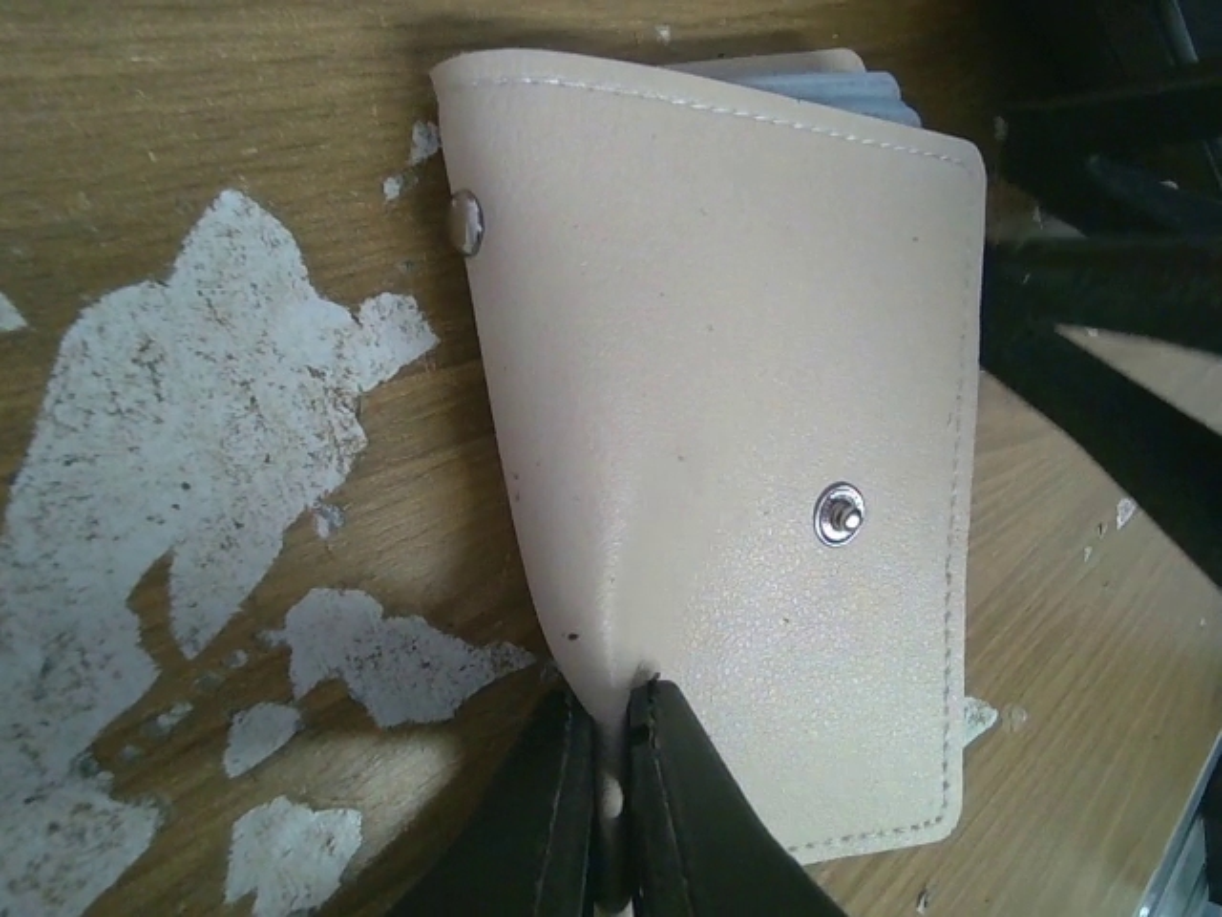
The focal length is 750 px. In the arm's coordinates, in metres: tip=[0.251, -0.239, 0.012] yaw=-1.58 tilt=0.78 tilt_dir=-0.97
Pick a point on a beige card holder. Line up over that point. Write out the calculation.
Beige card holder: at (722, 276)
Going straight down, the gripper lands at: (581, 719)
Gap right in the image ≈ 0.005 m
Gap up in the image ≈ 0.056 m
Image right, in the arm's axes = (cos(yaw), sin(yaw)) = (cos(-1.58), sin(-1.58)) = (-0.009, -1.000)
Image up, in the arm's axes = (-sin(yaw), cos(yaw)) = (1.000, -0.009)
Move = gap right × image right + gap up × image up = 0.005 × (-0.009, -1.000) + 0.056 × (1.000, -0.009) = (0.056, -0.006) m
Target = tip + move = (0.251, -0.239) + (0.056, -0.006) = (0.307, -0.245) m
Length of the move = √(0.056² + (-0.006)²) = 0.056 m
Lined up already (within 0.02 m)? 0.056 ≥ 0.02, so no
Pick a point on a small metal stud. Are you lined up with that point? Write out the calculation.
Small metal stud: at (464, 224)
Going straight down, the gripper lands at: (581, 719)
Gap right in the image ≈ -0.023 m
Gap up in the image ≈ 0.060 m
Image right, in the arm's axes = (cos(yaw), sin(yaw)) = (cos(-1.58), sin(-1.58)) = (-0.009, -1.000)
Image up, in the arm's axes = (-sin(yaw), cos(yaw)) = (1.000, -0.009)
Move = gap right × image right + gap up × image up = -0.023 × (-0.009, -1.000) + 0.060 × (1.000, -0.009) = (0.060, 0.022) m
Target = tip + move = (0.251, -0.239) + (0.060, 0.022) = (0.311, -0.217) m
Length of the move = √(0.060² + 0.022²) = 0.064 m
Lined up (within 0.02 m)? 0.064 ≥ 0.02, so no
